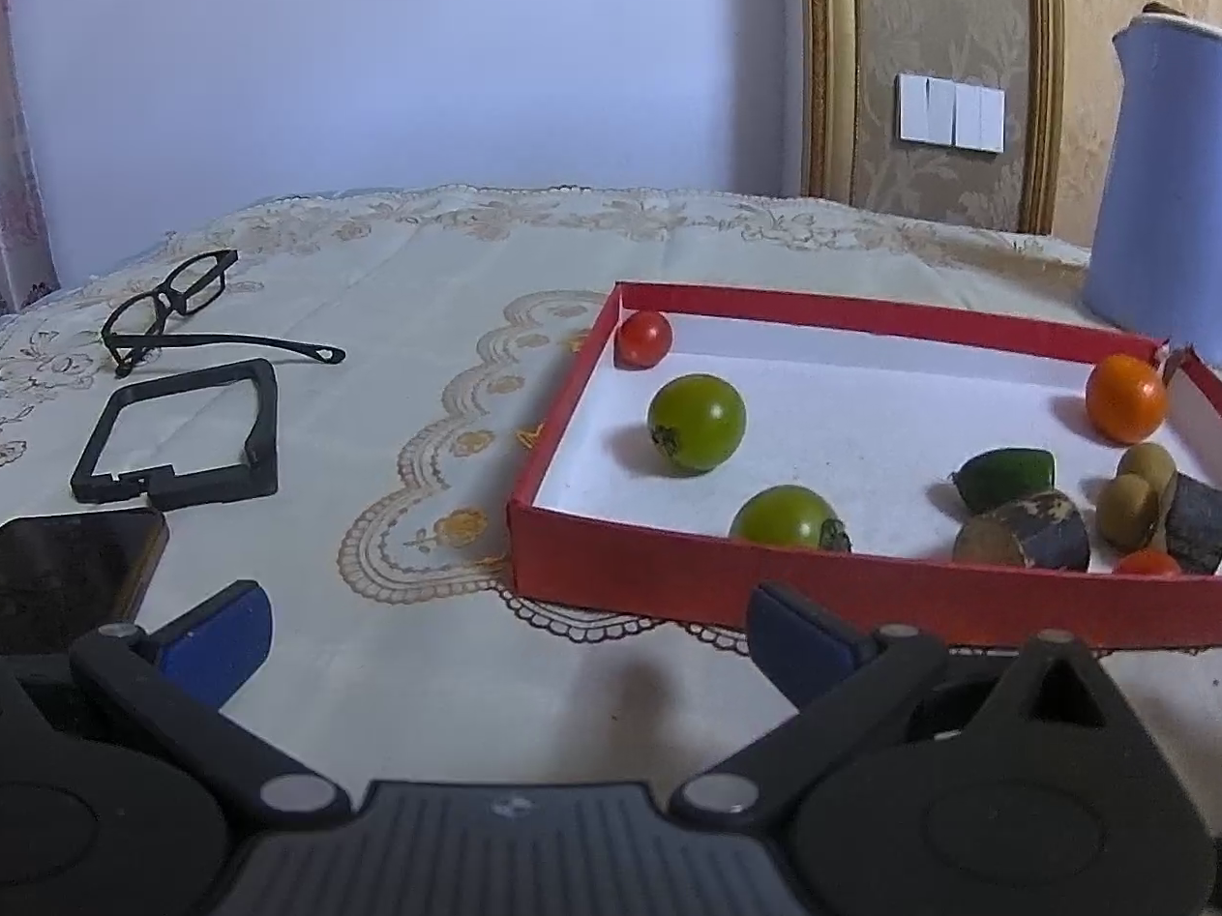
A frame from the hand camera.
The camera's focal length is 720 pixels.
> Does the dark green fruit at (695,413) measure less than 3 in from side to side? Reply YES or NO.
YES
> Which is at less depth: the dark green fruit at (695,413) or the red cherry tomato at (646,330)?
dark green fruit
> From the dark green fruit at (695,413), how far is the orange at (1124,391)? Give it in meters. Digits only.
0.210
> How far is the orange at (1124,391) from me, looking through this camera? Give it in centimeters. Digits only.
23.4
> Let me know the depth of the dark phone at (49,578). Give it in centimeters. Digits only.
20.3
